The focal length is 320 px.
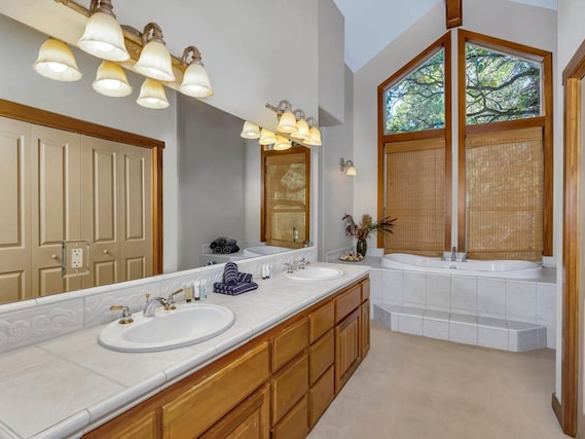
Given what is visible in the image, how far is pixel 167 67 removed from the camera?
138 centimetres

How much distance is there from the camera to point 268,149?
8.19ft

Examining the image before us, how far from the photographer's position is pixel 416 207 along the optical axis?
15.4 ft

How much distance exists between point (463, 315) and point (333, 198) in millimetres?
1987

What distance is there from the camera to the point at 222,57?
6.51 feet

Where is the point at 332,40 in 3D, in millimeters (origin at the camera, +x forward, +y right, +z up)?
(3399, 419, 1871)

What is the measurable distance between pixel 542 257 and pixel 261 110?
3847 mm

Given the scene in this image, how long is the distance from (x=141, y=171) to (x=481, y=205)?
4.24m

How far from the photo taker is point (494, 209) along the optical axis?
13.9ft

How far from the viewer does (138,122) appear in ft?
4.92

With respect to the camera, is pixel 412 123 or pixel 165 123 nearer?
pixel 165 123

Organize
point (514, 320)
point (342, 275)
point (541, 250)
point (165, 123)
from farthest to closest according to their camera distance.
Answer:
point (541, 250), point (514, 320), point (342, 275), point (165, 123)

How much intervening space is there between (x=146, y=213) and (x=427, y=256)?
4036 mm

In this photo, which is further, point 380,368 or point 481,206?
point 481,206

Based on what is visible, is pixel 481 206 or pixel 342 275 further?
pixel 481 206

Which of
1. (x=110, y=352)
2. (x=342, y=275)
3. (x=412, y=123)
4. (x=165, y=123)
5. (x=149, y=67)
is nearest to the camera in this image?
(x=110, y=352)

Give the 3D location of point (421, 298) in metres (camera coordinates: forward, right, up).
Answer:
(3.58, 1.41, -0.87)

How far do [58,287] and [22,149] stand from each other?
50 centimetres

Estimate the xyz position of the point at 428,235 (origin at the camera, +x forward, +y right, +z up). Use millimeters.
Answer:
(4616, 1919, -232)

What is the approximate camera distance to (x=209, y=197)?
1959 mm

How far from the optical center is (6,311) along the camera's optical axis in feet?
3.38

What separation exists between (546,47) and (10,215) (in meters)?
5.33

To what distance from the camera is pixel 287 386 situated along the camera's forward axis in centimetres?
153
